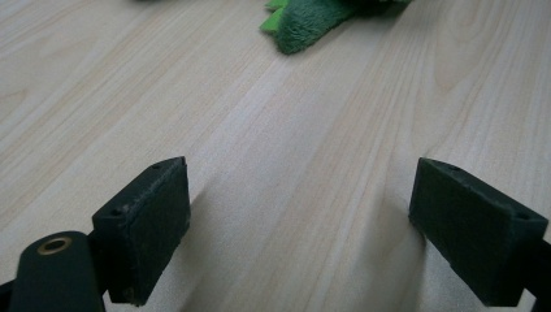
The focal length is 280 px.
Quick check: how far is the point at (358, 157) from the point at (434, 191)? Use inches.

1.5 in

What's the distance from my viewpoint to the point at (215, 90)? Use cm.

13.0 cm

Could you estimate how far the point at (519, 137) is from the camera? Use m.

0.119 m

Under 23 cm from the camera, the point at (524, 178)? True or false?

true

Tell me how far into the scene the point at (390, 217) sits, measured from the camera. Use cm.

10.3 cm

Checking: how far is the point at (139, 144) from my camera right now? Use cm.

11.7 cm

